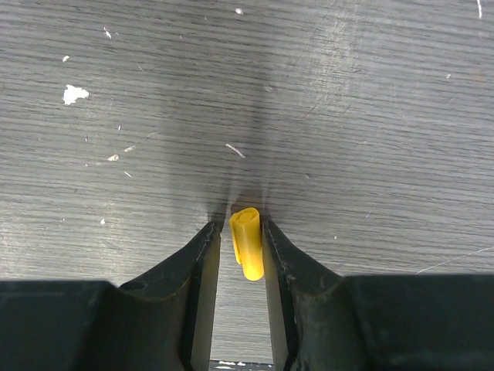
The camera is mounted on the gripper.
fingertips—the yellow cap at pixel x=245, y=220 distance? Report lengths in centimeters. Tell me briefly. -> I estimate 1.2 centimetres.
